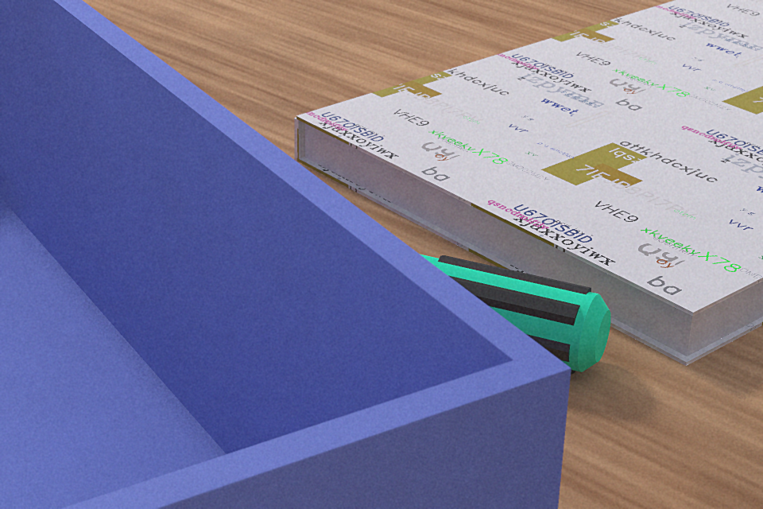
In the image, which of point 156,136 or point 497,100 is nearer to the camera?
point 156,136

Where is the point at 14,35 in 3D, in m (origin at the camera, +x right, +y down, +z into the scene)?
(-0.088, -0.053, 0.360)

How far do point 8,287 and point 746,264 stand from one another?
0.177m

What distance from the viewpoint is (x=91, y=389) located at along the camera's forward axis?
1.059 ft

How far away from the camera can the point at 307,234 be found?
0.247 metres

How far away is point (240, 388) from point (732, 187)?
16.5 cm

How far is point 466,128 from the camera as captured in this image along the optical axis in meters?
0.424

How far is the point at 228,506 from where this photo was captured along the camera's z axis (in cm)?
17.7

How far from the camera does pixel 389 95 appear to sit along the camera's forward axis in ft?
1.462

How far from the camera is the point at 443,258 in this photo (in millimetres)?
345

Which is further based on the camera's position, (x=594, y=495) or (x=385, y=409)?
(x=594, y=495)

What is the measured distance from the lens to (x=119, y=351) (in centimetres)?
33.7

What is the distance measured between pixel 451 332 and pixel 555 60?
27.4 cm

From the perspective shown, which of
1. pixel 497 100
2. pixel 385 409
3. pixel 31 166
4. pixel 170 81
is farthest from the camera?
pixel 497 100

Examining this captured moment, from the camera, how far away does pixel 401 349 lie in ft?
0.747

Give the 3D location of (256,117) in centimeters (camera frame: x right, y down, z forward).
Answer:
(-3.9, -4.3, 46.5)

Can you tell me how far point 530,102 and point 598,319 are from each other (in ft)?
0.420

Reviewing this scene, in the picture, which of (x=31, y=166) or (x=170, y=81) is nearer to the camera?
(x=170, y=81)

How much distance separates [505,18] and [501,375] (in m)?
0.370

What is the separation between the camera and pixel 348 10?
55.6 centimetres

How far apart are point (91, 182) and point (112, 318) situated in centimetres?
3.3

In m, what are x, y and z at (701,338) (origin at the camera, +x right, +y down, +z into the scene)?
(0.074, 0.019, 0.345)

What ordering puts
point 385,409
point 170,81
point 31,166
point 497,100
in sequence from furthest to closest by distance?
point 497,100, point 31,166, point 170,81, point 385,409
